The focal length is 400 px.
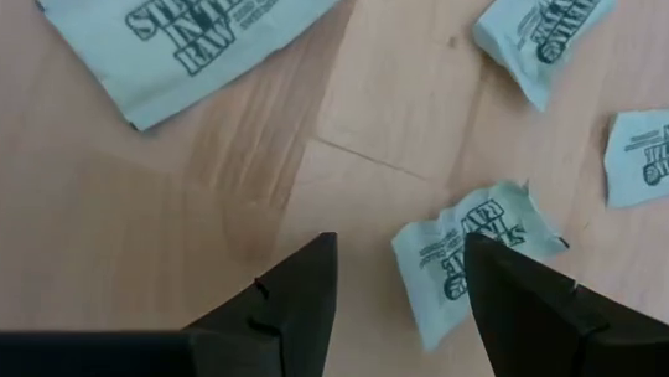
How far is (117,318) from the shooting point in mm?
96

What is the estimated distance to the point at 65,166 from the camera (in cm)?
9.1

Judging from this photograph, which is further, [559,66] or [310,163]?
[559,66]

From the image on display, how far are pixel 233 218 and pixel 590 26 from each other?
13.5cm

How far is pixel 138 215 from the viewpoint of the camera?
0.316 feet

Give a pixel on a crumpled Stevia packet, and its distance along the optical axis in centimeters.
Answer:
(432, 274), 12.0 centimeters

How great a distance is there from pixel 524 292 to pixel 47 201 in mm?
101

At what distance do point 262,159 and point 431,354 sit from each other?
7.8 cm

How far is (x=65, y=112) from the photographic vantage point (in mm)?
91

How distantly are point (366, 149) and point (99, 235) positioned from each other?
0.068 metres

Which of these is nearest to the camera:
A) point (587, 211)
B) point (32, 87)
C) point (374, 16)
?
point (32, 87)

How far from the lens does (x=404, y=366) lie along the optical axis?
12.0 cm

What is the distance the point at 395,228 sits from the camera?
11.6cm

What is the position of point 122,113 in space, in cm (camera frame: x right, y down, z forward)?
(-4.8, -1.7, 9.4)

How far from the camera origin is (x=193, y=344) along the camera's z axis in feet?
0.119

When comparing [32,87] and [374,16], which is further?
[374,16]

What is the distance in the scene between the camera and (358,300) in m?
0.114

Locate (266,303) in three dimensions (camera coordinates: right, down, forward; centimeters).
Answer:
(-1.1, 1.9, 6.8)
